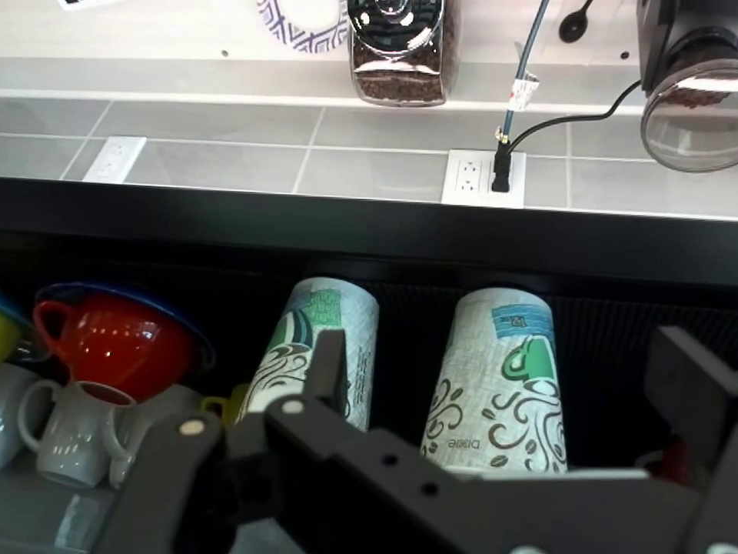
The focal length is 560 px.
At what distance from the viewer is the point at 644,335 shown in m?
0.343

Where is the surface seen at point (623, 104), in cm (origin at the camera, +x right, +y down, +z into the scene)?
(38.1, -25.8, 82.8)

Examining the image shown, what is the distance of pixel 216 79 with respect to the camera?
102.2cm

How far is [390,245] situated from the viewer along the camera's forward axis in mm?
335

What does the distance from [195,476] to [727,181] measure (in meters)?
0.850

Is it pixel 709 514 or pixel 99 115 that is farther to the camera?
pixel 99 115

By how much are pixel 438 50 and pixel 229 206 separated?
0.499 m

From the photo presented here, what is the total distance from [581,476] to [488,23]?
2.979ft

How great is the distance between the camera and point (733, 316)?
30.8 centimetres

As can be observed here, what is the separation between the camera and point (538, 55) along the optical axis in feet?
2.977

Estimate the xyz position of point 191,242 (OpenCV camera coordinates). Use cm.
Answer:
(-11.0, -2.1, 35.6)

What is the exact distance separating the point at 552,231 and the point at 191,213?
0.224 m

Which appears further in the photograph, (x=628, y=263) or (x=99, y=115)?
(x=99, y=115)

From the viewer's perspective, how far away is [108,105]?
1.025 meters

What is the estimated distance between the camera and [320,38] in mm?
962

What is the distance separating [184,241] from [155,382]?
123 mm

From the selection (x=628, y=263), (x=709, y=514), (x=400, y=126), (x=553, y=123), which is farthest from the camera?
(x=400, y=126)

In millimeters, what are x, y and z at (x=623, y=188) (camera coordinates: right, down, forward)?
(353, -122, 767)

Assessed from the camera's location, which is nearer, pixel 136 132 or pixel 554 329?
pixel 554 329

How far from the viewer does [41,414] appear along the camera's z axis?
60.2 centimetres

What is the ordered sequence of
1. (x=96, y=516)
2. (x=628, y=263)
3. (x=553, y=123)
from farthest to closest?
(x=553, y=123) → (x=96, y=516) → (x=628, y=263)

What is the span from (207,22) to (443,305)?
84.7 cm

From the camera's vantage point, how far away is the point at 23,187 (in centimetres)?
40.0
